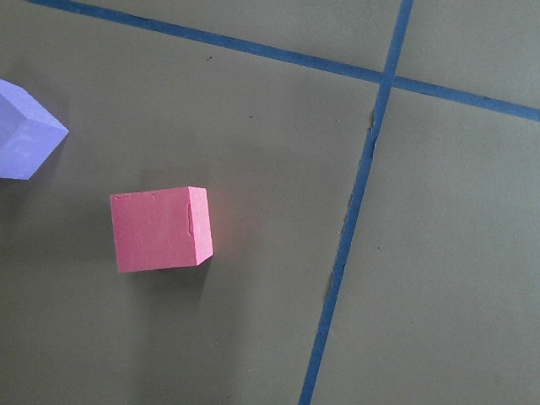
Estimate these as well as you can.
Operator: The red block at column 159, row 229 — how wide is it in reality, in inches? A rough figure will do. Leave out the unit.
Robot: 3
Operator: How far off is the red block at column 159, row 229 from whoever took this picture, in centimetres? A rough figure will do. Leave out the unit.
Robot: 29
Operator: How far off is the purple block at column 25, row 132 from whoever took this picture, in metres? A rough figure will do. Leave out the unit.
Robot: 0.31
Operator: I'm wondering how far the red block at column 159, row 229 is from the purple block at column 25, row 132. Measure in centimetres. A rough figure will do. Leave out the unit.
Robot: 14
